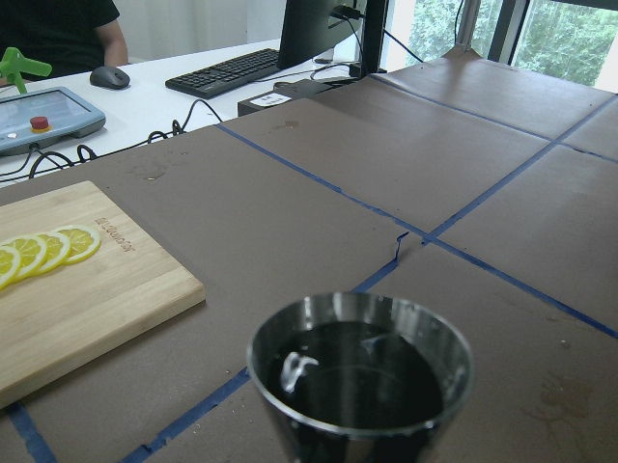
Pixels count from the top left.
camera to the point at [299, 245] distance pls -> Approximately 47.4 cm.
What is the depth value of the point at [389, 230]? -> I'd estimate 50.7 cm.
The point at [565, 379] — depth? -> It's 35.3 cm away.
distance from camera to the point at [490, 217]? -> Close to 54.1 cm.
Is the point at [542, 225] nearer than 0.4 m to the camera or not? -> No
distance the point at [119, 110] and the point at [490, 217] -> About 82.4 cm.
